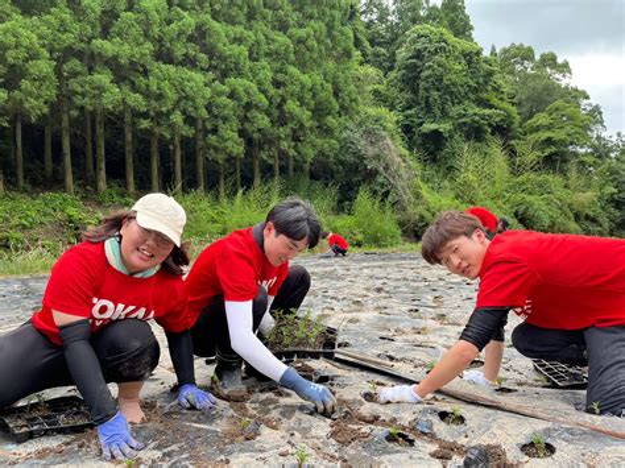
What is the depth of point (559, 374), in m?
3.494
